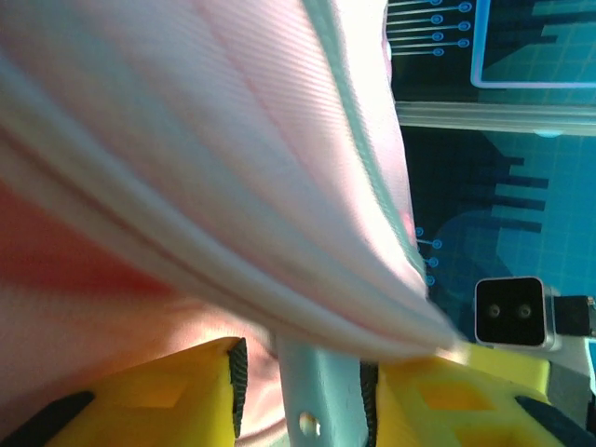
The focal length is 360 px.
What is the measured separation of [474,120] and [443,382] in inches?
30.43

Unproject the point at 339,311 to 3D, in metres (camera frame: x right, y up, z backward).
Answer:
(0.009, -0.019, -0.076)

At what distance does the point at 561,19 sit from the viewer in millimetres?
498

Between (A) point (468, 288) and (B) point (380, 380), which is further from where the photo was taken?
(A) point (468, 288)

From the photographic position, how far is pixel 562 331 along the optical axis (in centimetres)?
20.0

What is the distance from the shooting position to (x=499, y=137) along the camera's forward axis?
718mm

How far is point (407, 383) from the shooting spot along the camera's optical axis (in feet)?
0.220

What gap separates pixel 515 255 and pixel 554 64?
1.070ft

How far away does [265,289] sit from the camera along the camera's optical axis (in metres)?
0.073

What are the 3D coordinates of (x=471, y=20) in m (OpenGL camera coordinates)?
(0.260, 0.304, -0.537)

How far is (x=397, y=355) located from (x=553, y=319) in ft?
0.581

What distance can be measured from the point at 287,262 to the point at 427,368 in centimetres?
3.5

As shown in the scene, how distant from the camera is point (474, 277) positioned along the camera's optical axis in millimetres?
678

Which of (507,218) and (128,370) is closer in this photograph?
(128,370)

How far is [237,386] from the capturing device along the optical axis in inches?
3.30

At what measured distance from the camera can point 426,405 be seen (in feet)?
0.197

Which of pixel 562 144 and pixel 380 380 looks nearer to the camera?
pixel 380 380

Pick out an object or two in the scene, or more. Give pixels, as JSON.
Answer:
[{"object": "booklet", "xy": [321, 392]}]
